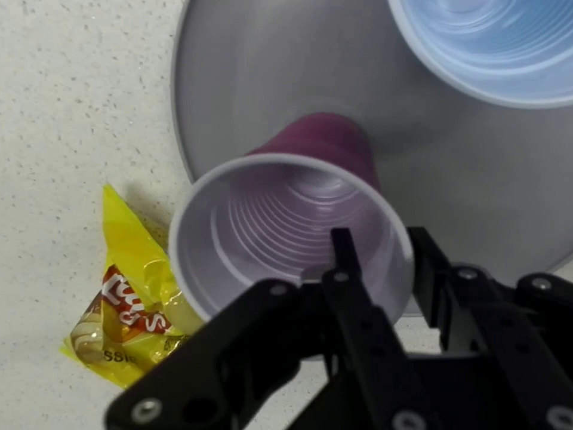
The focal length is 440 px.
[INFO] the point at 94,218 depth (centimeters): 31.4
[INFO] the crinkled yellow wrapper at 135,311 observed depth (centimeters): 28.9
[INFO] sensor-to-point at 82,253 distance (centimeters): 32.9
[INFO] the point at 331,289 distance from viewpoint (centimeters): 11.5
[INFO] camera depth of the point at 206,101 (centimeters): 25.6
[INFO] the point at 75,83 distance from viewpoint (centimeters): 27.2
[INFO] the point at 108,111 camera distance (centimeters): 27.7
